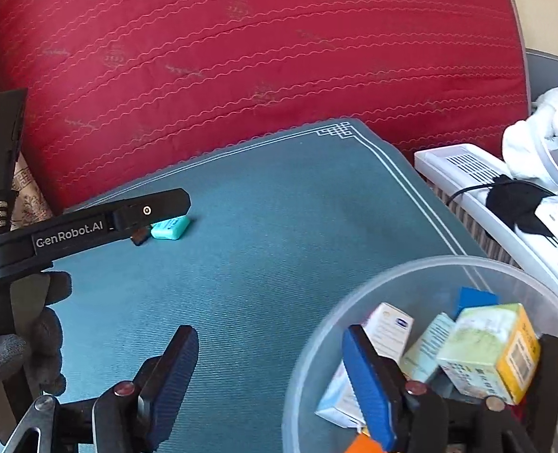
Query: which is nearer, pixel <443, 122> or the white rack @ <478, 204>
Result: white rack @ <478, 204>
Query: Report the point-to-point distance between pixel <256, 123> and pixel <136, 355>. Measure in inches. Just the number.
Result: 22.6
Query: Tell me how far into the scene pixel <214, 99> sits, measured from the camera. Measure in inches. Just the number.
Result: 24.9
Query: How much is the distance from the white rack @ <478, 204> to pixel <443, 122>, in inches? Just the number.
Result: 14.7
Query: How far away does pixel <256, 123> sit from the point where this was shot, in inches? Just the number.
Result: 26.5
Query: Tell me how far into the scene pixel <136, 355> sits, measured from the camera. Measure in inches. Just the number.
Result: 9.7
